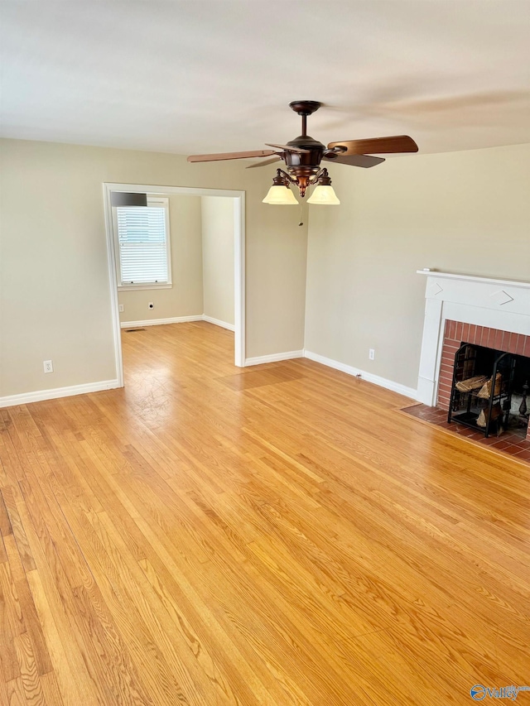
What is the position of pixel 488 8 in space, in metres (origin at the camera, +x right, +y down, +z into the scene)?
(0.66, -1.02, 1.40)

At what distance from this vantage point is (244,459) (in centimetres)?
356

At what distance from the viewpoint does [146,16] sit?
152cm

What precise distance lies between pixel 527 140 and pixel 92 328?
4.12 m

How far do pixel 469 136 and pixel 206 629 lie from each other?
3.53m

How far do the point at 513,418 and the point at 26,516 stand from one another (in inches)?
155

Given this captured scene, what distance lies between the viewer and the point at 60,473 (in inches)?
132

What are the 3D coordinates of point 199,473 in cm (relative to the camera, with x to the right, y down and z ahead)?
(-47, 85, 336)

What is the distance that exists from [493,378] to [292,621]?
8.72 feet

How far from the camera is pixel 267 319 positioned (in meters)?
5.89

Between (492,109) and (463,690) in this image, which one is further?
(492,109)

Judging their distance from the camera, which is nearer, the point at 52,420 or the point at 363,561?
the point at 363,561

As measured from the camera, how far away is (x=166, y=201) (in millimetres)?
7582

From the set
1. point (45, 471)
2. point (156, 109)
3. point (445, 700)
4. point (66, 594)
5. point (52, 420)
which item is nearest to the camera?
point (445, 700)

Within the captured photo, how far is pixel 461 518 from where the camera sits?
2.89 m

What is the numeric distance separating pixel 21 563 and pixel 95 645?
29.1 inches

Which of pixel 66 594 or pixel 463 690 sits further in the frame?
pixel 66 594

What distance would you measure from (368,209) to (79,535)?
13.3 ft

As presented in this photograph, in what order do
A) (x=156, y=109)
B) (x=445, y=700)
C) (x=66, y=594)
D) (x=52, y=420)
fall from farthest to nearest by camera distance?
(x=52, y=420), (x=156, y=109), (x=66, y=594), (x=445, y=700)

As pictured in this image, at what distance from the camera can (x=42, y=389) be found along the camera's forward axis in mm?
4648

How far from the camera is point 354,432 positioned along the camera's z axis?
4.07 metres

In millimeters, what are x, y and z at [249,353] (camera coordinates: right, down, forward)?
(-189, 10, 5859)

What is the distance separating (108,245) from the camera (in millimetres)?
4695
